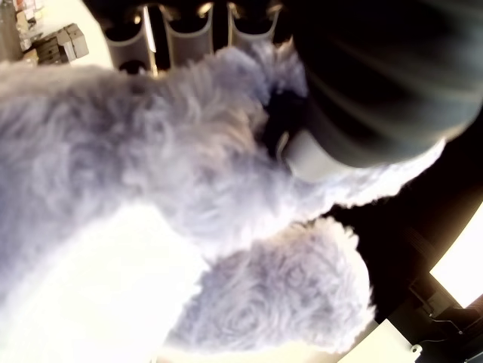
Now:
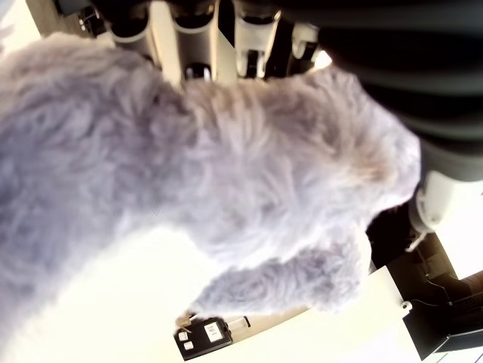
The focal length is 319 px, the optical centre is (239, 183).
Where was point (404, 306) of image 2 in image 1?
[414, 350]
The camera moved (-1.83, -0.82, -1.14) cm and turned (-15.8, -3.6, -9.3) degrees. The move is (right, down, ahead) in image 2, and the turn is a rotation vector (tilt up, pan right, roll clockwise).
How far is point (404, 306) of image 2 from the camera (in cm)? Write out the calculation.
In image 1: (414, 350)
Lens distortion: too large to triangulate
Depth ≈ 311.6 cm
